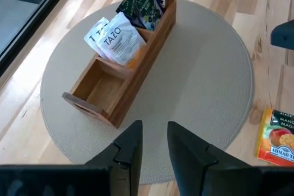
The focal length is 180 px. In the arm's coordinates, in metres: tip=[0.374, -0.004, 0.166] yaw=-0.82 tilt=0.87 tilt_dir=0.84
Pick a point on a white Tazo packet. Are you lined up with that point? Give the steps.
White Tazo packet: at (113, 40)
Spot straight below the gripper: (162, 168)
Gap right in the picture ≈ -0.061 m
Gap up in the picture ≈ 0.173 m
Picture right, in the arm's axes = (cos(yaw), sin(yaw)) = (cos(-0.82), sin(-0.82)) = (0.682, -0.731)
Picture up, in the arm's axes = (-sin(yaw), cos(yaw)) = (0.731, 0.682)
Move = gap right * picture right + gap up * picture up = -0.061 * (0.682, -0.731) + 0.173 * (0.731, 0.682) = (0.085, 0.163) m
Target = tip + move = (0.374, -0.004) + (0.085, 0.163) = (0.459, 0.159) m
Length of the move = sqrt(0.085^2 + 0.163^2) = 0.184 m
Lined up (within 0.02 m)? 0.184 >= 0.02, so no
